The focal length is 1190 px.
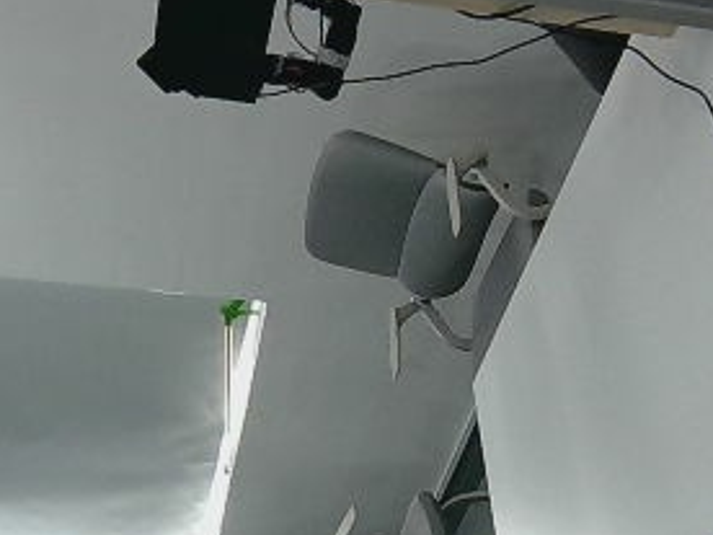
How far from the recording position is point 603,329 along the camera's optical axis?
4.585ft

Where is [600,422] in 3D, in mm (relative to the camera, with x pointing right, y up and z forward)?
(281, -179, 1379)

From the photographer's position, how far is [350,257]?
9.550 ft

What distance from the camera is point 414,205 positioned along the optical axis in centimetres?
279.0

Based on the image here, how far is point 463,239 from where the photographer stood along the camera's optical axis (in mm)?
2719

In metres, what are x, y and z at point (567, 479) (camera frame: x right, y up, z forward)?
(0.256, -0.258, 1.456)

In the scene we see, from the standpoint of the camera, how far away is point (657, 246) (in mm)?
1282

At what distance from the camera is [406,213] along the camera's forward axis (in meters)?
2.811

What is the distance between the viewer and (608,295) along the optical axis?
4.561ft

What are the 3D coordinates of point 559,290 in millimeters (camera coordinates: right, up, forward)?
(262, -30, 1549)

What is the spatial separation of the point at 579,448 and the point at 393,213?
1.434m

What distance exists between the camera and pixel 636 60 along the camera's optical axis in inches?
54.26

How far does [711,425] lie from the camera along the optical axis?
1.126 m
